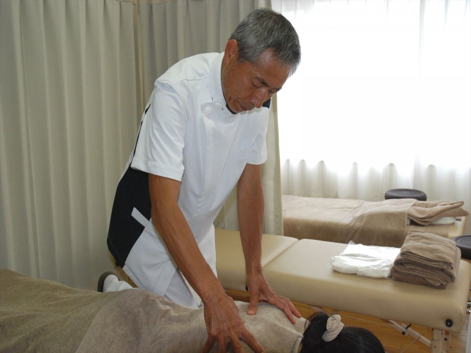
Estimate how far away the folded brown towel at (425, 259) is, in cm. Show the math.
Endpoints: (397, 256), (457, 270)
Real size ≈ 28.0 cm
Apparent size = √((457 − 397)² + (270 − 256)²) = 62 px
Focal length ≈ 420 px
Distance = focal length × real size ÷ apparent size = 420 × 28.0 ÷ 62 = 189.7 cm
